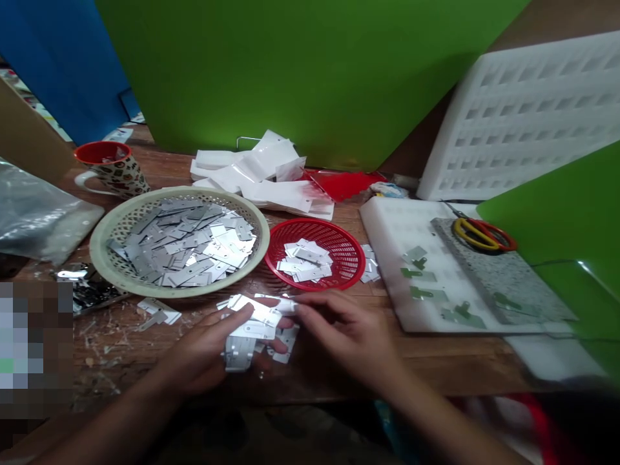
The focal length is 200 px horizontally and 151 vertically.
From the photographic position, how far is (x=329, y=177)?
594 mm

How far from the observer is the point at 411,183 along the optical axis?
0.63m

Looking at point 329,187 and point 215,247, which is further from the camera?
point 329,187

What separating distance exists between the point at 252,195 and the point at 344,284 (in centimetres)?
27.2

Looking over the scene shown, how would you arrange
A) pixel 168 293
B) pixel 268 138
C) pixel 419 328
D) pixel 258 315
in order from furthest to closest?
1. pixel 268 138
2. pixel 419 328
3. pixel 258 315
4. pixel 168 293

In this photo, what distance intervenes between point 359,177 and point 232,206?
1.389 ft

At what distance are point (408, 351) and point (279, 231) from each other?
12.63 inches

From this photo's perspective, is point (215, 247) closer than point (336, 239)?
Yes

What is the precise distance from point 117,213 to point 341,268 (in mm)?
386

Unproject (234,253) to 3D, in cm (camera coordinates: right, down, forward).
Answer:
(-11.4, 4.2, 29.4)

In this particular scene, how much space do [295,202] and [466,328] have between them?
14.49 inches

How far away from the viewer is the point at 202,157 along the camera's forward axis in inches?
17.01

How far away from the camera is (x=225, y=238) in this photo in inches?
11.92

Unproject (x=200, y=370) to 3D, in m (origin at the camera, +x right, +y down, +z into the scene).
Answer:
(-0.108, 0.182, 0.187)

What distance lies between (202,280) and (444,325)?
0.35 meters

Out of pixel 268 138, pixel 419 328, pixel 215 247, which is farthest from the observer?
pixel 268 138

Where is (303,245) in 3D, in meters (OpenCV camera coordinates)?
(-0.013, 0.034, 0.401)

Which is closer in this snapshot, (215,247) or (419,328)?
(215,247)

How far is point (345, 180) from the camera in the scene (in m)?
0.60

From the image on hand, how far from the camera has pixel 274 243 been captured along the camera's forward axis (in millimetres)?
372

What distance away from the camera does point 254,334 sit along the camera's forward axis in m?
0.23

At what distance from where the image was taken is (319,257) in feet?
1.26

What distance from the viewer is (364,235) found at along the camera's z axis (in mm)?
485
